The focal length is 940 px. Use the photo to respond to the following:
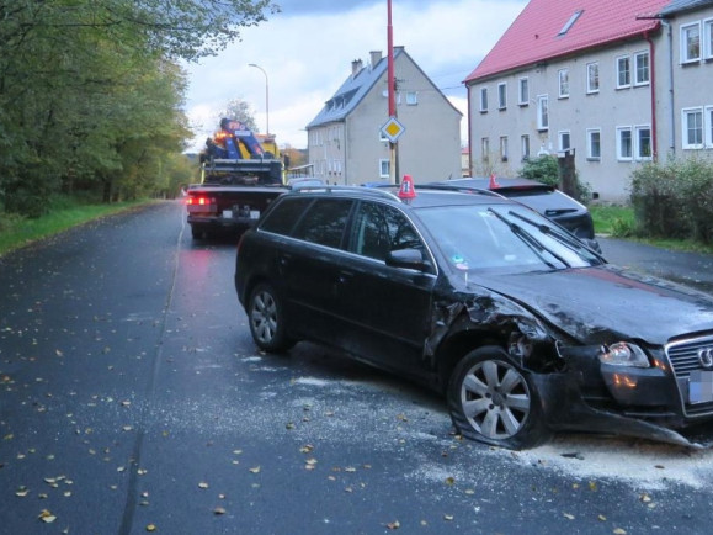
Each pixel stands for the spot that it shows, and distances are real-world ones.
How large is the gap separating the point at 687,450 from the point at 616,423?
64 centimetres

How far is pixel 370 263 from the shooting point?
7.21 m

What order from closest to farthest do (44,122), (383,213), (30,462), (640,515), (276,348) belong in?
(640,515), (30,462), (383,213), (276,348), (44,122)

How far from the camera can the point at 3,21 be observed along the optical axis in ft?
47.0

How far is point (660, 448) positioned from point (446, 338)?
1.50m

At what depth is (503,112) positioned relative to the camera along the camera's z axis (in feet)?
150

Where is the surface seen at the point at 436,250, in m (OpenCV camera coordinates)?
(0.56, -0.12, 6.60)

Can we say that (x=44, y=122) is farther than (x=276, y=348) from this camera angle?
Yes

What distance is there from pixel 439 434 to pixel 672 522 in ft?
5.97

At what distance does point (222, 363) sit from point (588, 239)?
6.25 m

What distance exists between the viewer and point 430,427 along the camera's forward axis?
6.26 meters

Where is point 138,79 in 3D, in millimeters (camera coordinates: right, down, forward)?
(-7544, -6507, 32899)

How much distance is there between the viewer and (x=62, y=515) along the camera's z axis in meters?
4.81

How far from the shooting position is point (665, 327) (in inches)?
212

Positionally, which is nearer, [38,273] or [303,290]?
[303,290]

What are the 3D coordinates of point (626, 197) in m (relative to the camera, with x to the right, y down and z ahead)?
(9.61, -2.48, 33.20)

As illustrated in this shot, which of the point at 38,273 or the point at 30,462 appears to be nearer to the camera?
the point at 30,462

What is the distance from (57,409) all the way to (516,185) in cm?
767

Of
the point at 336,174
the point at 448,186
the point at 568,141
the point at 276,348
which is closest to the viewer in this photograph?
the point at 276,348

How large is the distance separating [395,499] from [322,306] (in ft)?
9.87

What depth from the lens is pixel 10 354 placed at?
9.12 m

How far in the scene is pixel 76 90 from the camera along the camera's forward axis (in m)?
23.5

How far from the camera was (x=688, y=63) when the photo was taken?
1169 inches
